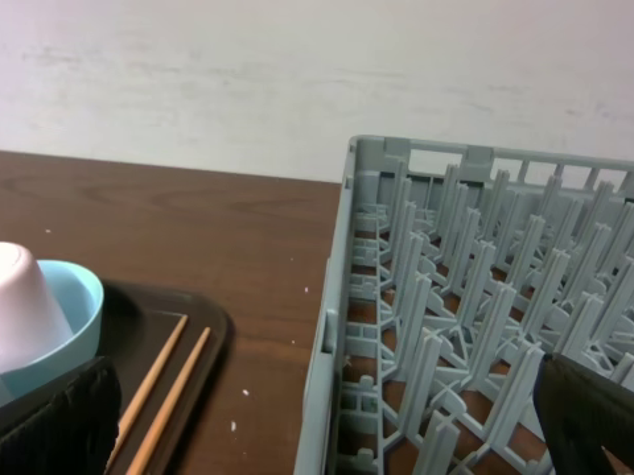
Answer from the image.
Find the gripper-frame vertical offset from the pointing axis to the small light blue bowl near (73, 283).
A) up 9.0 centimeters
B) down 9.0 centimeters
B) down 9.0 centimeters
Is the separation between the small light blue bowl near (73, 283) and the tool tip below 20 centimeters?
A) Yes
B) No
B) No
